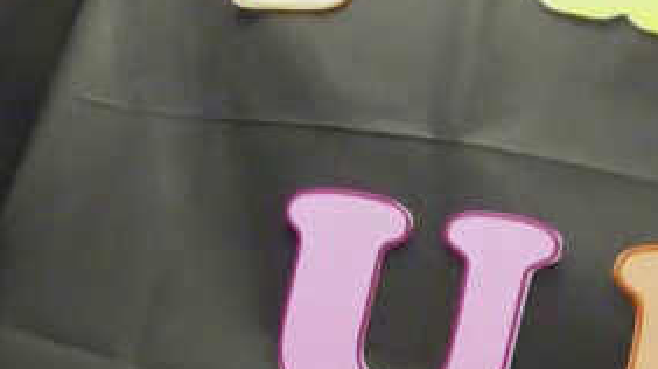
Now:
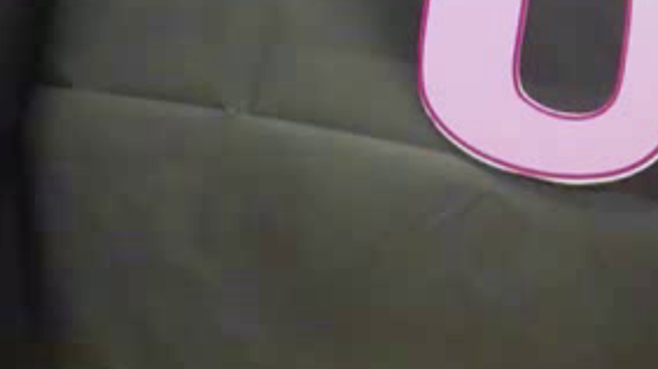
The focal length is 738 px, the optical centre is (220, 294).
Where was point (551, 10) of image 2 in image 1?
[395, 291]
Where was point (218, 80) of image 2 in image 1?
[111, 327]
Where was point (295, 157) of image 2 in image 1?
out of view
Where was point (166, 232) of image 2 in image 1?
out of view
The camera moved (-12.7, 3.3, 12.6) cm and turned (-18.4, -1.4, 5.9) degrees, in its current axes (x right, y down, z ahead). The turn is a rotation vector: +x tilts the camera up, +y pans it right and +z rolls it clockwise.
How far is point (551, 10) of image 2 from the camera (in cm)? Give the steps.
Same point in image 1: (395, 291)
Lens distortion: too large to triangulate
Depth by eye ≈ 64.0 cm
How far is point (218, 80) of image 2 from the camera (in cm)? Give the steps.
Same point in image 1: (111, 327)
Lens distortion: too large to triangulate
Depth by eye ≈ 80.8 cm
